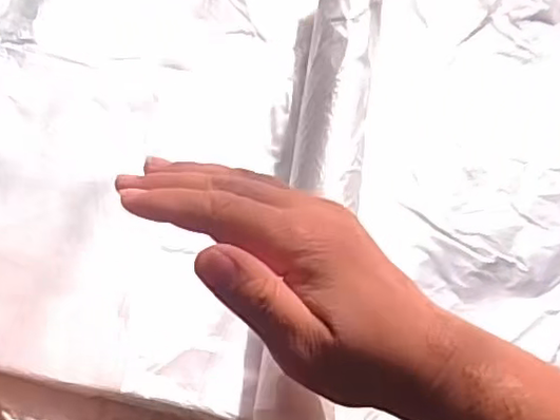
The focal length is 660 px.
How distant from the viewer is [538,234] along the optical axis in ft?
1.356

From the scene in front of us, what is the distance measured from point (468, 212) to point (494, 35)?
0.127 metres

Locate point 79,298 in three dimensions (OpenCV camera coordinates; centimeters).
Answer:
(-11.3, 5.0, 35.9)

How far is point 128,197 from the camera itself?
10.10 inches

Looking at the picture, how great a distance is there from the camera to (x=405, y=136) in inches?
16.71

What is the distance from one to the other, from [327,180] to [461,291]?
0.328ft

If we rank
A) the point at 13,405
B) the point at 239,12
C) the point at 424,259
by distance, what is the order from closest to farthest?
the point at 13,405
the point at 424,259
the point at 239,12

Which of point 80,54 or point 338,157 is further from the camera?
point 80,54

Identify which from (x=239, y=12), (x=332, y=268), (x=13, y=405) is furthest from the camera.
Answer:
(x=239, y=12)

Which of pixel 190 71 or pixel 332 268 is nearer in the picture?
pixel 332 268

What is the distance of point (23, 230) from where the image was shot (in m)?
0.368

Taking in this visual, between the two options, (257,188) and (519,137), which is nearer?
(257,188)

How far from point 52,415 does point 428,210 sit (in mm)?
246

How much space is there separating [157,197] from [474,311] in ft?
0.699

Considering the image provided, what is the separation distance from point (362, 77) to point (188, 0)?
5.40 inches

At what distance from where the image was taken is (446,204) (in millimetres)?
413

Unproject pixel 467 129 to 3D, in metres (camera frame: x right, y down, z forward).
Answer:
(0.111, -0.047, 0.436)

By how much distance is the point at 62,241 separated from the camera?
37.0 centimetres

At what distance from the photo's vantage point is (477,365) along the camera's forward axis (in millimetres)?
253

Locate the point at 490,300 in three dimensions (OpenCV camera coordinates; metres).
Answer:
(0.115, 0.052, 0.394)

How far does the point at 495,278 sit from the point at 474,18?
175 mm

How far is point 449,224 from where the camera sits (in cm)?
40.9

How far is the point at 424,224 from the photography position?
0.406 metres
